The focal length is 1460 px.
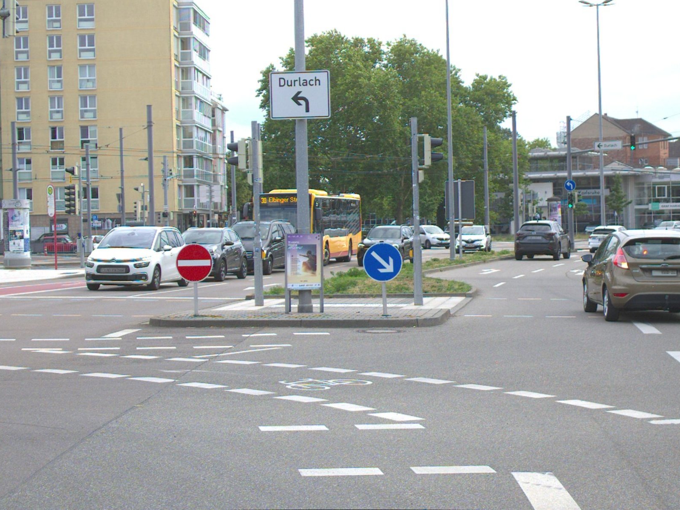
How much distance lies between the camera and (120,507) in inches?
310

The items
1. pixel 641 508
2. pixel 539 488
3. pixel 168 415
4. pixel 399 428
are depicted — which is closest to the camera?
pixel 641 508

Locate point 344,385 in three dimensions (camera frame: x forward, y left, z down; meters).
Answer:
(13.85, -0.05, 1.23)

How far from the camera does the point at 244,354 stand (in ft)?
56.6

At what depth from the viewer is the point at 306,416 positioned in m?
11.6

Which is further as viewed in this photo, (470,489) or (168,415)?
(168,415)

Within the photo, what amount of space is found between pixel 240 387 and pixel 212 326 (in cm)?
812

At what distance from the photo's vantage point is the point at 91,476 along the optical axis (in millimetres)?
8814

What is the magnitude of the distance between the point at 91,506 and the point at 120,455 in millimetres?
1646

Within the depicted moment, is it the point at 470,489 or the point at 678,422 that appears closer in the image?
the point at 470,489

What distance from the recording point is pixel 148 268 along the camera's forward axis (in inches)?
1435

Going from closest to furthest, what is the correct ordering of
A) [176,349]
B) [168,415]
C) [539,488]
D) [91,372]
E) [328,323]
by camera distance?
[539,488] < [168,415] < [91,372] < [176,349] < [328,323]

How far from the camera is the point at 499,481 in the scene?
8.77m

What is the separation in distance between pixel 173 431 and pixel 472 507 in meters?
3.48

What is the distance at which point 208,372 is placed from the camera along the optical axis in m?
15.1

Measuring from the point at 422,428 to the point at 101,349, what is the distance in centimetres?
793

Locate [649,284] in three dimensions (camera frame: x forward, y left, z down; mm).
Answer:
(21911, -4657, 445)

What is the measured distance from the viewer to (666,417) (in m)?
11.7

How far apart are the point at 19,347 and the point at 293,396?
6415 mm

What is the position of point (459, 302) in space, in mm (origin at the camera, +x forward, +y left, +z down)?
(28065, -2309, 918)

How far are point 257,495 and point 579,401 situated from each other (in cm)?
500

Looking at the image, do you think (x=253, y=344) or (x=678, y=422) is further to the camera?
(x=253, y=344)

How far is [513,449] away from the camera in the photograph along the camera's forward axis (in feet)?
32.6
